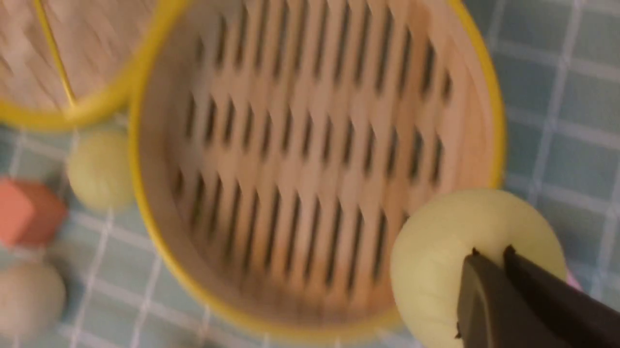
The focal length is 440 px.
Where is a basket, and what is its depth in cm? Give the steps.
Position in the image: (317, 109)
Opposite edges: (133, 171), (502, 171)
Size in the image = 502 - 133 = 369 px
Real size: about 21.5 cm
Distance from the camera = focal length * real size / size in the image = 440 * 21.5 / 369 = 25.6 cm
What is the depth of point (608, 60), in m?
0.275
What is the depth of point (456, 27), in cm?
24.7
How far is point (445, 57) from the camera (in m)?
0.262
